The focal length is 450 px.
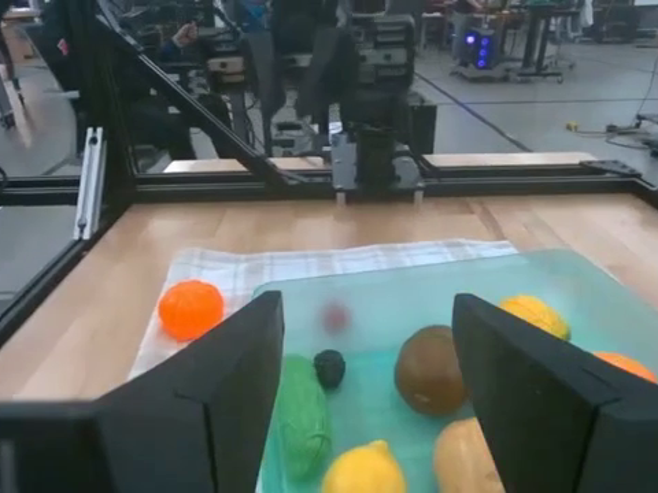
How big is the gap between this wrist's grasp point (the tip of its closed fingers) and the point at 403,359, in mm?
193

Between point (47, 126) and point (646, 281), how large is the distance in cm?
451.0

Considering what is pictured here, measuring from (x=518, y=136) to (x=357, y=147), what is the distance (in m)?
3.51

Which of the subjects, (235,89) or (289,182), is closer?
(235,89)

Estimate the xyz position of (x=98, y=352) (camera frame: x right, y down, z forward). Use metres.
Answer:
(-0.188, 0.087, 0.361)

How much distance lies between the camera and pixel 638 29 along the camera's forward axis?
469.3 cm

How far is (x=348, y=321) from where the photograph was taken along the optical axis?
1.127 feet

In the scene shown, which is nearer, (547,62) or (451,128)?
(451,128)

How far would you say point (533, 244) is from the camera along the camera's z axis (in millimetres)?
505

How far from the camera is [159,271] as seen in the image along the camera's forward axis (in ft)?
1.54

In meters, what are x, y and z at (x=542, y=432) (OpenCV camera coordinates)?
(0.035, 0.030, 0.072)

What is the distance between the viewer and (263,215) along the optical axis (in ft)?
1.92

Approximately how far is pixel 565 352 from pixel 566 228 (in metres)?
0.53

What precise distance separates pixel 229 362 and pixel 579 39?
6047 millimetres

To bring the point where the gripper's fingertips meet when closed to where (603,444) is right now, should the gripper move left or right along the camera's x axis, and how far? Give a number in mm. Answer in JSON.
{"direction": "right", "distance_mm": 26}

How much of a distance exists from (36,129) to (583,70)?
224.10 inches

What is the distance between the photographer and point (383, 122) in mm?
572

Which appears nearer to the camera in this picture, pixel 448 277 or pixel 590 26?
pixel 448 277

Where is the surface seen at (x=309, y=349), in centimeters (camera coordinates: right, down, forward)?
(-1.5, 7.9, 34.2)

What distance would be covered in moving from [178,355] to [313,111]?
0.29 m

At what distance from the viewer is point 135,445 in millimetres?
42

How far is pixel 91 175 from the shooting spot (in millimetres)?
560

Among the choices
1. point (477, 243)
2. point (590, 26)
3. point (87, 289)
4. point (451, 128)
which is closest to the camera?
point (87, 289)

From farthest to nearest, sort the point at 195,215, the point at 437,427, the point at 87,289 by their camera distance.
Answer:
1. the point at 195,215
2. the point at 87,289
3. the point at 437,427

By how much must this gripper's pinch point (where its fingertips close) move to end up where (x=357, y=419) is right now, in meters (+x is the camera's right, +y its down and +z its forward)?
(0.008, 0.097, 0.186)

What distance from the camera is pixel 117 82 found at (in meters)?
0.56

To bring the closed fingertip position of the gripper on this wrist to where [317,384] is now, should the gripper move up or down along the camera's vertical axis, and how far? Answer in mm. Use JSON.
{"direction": "down", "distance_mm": 73}
